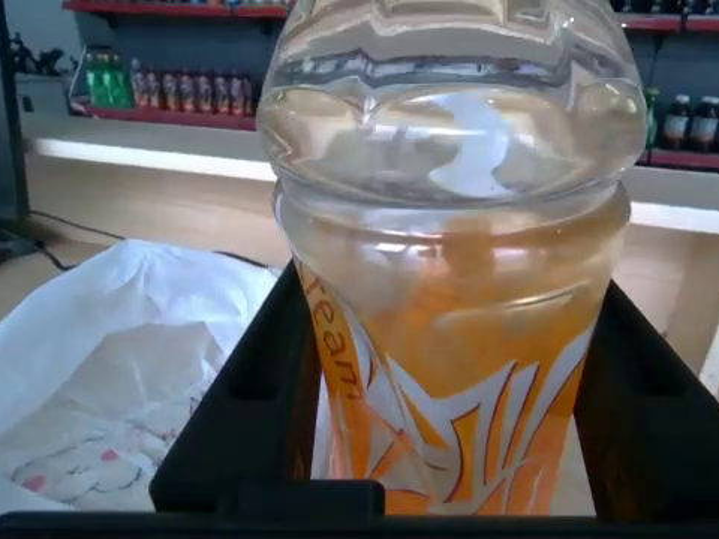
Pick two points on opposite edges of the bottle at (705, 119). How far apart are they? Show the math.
True size ≈ 19.6 cm
Endpoints: (698, 150), (711, 96)
Apparent size = √((711 − 698)² + (150 − 96)²) = 56 px
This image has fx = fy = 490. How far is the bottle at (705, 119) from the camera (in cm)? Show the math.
Distance = focal length × true size ÷ apparent size = 490 × 19.6 ÷ 56 = 171.5 cm
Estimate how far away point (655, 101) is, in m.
1.724
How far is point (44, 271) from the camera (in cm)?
64.5
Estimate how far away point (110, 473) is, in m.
0.359
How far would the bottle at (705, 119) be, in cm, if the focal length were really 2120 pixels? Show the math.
Distance = focal length × true size ÷ apparent size = 2120 × 19.6 ÷ 56 = 742.0 cm
